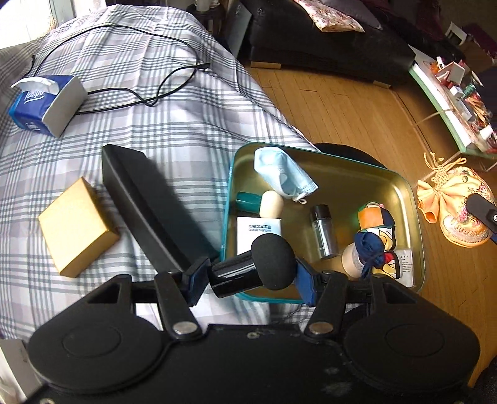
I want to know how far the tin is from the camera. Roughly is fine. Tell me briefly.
Approximately 34 cm.
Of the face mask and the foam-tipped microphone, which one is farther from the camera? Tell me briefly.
The face mask sits farther back.
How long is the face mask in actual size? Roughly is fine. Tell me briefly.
It's about 8 cm long.
